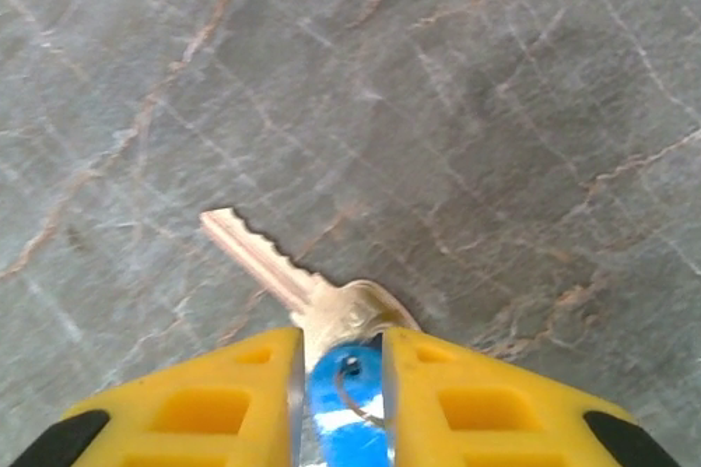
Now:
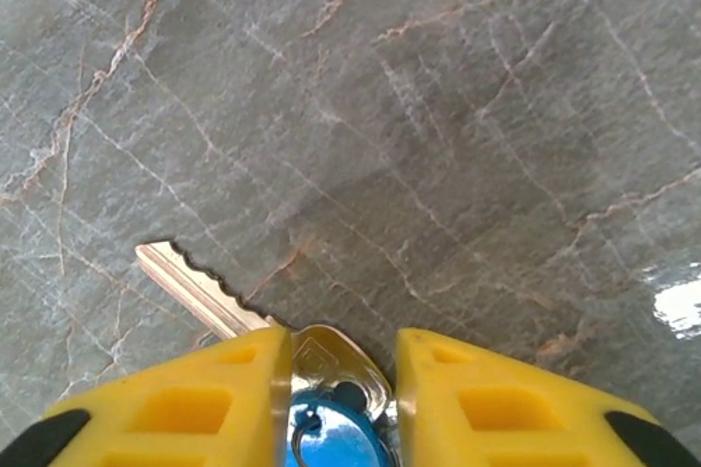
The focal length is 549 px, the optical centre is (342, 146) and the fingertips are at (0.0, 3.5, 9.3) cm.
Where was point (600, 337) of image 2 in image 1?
[613, 288]
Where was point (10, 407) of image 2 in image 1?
[87, 362]
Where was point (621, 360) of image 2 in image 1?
[632, 308]
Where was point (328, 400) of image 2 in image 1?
[368, 348]
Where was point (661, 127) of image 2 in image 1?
[660, 96]
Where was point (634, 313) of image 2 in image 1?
[643, 265]
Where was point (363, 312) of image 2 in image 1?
[399, 268]
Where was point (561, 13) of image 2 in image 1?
[569, 0]
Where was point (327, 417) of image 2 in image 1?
[367, 364]
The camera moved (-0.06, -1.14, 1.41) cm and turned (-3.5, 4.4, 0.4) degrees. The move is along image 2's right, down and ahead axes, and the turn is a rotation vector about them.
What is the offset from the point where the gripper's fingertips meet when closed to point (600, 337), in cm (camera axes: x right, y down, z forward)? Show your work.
Same point in image 1: (613, 288)
Lens distortion: small
Corrected for the turn = (613, 288) rotated by (3.5, -4.4, -0.4) degrees = (560, 247)
Parallax in y = 247 − 337 = -90 px
Pixels from centre = 247 − 146 = 101 px
Depth = (focal length × move down − pixels from centre × move ahead) ÷ parallax = (549 × (-1.14) − 101 × 1.41) ÷ (-90) = (-625.86 − 142.41) ÷ (-90) = -768.27 ÷ (-90) = 8.5 cm
Right of the camera = (x − centre x) × depth ÷ focal length = (600 − 342) × 8.5 ÷ 549 = 4.0 cm
Down from the camera = (y − centre y) × depth ÷ focal length = (337 − 146) × 8.5 ÷ 549 = 3.0 cm
From the fingertips = (right, down, depth) − fingertips = (4.0, 3.0, 8.5) − (0.0, 3.5, 9.3) = (4.0, -0.5, -0.8) cm
Would the fingertips close on that exact spot? maybe
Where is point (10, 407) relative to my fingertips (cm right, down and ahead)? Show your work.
Same point in image 1: (87, 362)
Lens distortion: small
Corrected for the turn = (87, 362) rotated by (3.5, -4.4, -0.4) degrees = (42, 334)
Parallax in y = 334 − 407 = -73 px
Pixels from centre = 334 − 146 = 188 px
Depth = (focal length × move down − pixels from centre × move ahead) ÷ parallax = (549 × (-1.14) − 188 × 1.41) ÷ (-73) = (-625.86 − 265.08) ÷ (-73) = -890.94 ÷ (-73) = 12.2 cm
Right of the camera ≈ -7.5 cm
Down from the camera ≈ 5.9 cm
From the fingertips = (right, down, depth) − fingertips = (-7.5, 5.9, 12.2) − (0.0, 3.5, 9.3) = (-7.5, 2.4, 2.9) cm
Would the fingertips close on that exact spot? no
